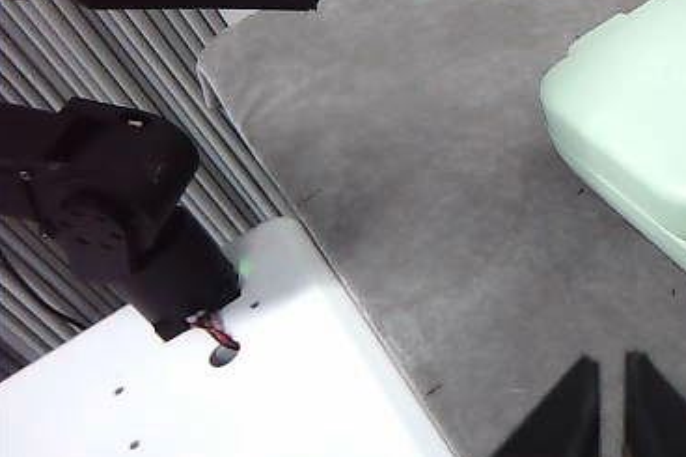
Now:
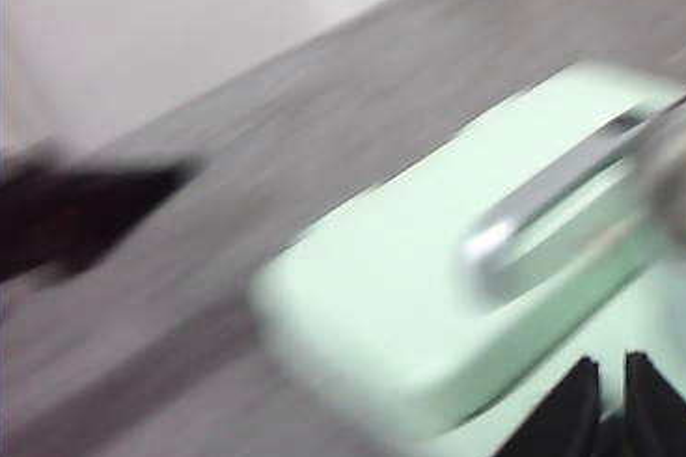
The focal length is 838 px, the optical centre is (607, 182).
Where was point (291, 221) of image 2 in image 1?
[541, 36]
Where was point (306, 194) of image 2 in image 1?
[553, 12]
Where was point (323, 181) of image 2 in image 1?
[568, 0]
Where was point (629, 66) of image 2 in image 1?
out of view
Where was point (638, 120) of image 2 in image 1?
out of view
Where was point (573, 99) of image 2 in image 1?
out of view
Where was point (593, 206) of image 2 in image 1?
out of view
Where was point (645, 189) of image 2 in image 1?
out of view
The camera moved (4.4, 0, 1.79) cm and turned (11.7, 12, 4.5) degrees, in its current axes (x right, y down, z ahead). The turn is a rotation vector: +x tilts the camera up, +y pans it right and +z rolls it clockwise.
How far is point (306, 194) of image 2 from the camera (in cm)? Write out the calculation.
Match in image 1: (553, 12)
Lens distortion: small
With the camera's turn undone = (553, 12) rotated by (-11.7, -12, -4.5) degrees = (367, 195)
Disparity in x = 367 - 306 = 61 px
Pixels from centre = 367 - 607 = -240 px
Depth = (focal length · move right - pixels from centre · move ahead) / disparity = (838 · 4.4 - (-240) · 1.79) / 61 = (3687.2 - (-429.6)) / 61 = 4116.8 / 61 = 67.5 cm
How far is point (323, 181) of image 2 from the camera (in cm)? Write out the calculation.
Match in image 1: (568, 0)
Lens distortion: small
With the camera's turn undone = (568, 0) rotated by (-11.7, -12, -4.5) degrees = (382, 182)
Disparity in x = 382 - 323 = 59 px
Pixels from centre = 382 - 607 = -225 px
Depth = (focal length · move right - pixels from centre · move ahead) / disparity = (838 · 4.4 - (-225) · 1.79) / 59 = (3687.2 - (-402.75)) / 59 = 4089.95 / 59 = 69.3 cm
